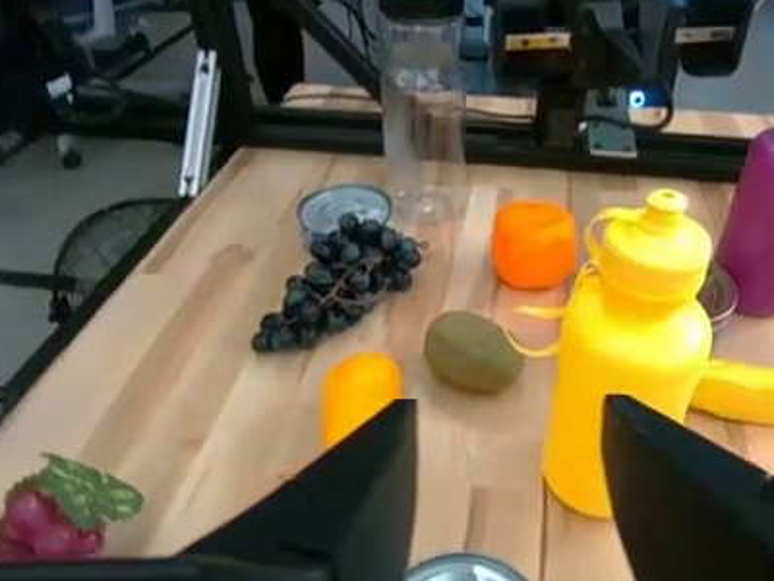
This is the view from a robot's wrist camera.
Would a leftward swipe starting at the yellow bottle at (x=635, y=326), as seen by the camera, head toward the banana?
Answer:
No
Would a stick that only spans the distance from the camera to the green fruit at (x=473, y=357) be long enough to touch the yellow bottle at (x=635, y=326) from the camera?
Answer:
Yes
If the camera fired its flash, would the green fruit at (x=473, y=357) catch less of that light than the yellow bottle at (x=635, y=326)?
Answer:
Yes
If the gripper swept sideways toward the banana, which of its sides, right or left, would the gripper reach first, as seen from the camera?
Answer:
Left
